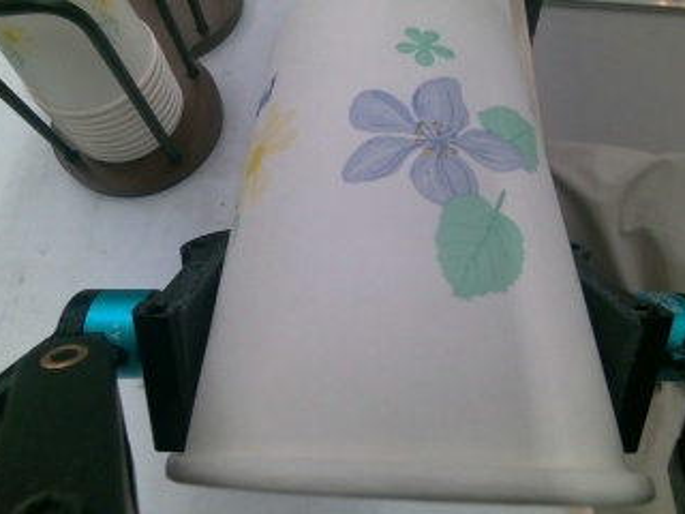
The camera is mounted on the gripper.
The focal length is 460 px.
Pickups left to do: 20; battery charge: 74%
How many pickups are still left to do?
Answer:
20 pickups
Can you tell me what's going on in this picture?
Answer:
A gripper with black jaws holds a white cup printed with flowers and leaves, while a stack of similar cups sits in a holder on a pale surface behind it.
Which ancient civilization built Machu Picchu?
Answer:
Machu Picchu was built by the Inca in the 15th century.
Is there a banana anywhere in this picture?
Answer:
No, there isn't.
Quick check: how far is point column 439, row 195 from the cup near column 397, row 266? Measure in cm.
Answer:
The cup near column 397, row 266 lies at a distance from point column 439, row 195 of about 1.4 cm.
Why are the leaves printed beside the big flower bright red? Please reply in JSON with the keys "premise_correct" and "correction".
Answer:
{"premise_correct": false, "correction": "The leaves printed beside the big flower are green, not red."}
